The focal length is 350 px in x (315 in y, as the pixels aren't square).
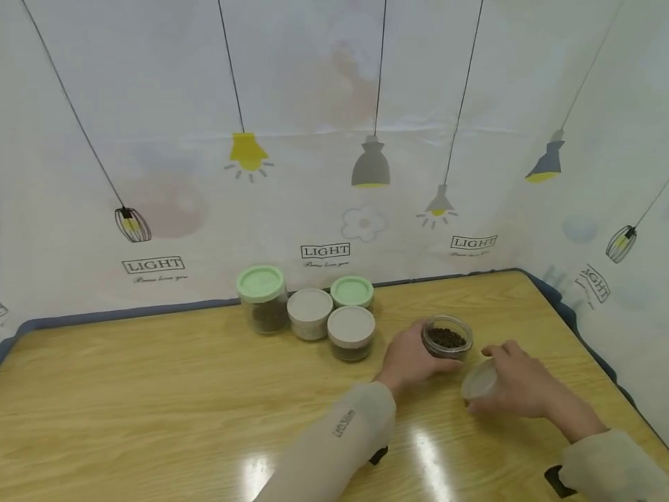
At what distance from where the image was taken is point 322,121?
1.637 feet

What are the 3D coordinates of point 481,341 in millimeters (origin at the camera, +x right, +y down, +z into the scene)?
(262, 181, 607)

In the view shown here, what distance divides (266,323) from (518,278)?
528 mm

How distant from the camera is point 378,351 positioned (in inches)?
23.47

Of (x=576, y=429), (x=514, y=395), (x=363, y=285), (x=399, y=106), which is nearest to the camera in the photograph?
(x=576, y=429)

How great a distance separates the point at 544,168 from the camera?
0.552m

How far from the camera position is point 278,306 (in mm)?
617

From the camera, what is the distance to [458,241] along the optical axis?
66.6 cm

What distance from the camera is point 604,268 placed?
55.0 cm

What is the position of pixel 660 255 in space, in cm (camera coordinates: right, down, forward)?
(44.2, 0.7, 44.3)

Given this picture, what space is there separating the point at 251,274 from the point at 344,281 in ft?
0.541

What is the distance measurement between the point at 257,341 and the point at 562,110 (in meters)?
0.639

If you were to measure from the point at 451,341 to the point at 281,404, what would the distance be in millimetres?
293

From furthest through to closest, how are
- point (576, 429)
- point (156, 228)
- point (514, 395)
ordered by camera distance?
point (156, 228)
point (514, 395)
point (576, 429)

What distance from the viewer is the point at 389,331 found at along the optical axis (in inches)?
24.70

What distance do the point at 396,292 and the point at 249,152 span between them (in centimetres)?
41.2

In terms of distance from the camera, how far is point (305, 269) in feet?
2.194

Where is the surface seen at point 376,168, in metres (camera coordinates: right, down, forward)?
(0.068, -0.147, 0.559)

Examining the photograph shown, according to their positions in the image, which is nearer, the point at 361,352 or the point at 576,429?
the point at 576,429

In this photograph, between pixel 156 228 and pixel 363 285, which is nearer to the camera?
pixel 156 228

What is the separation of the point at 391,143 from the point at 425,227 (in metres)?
0.194

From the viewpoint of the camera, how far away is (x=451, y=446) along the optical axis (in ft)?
1.602

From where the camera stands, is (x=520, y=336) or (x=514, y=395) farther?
(x=520, y=336)
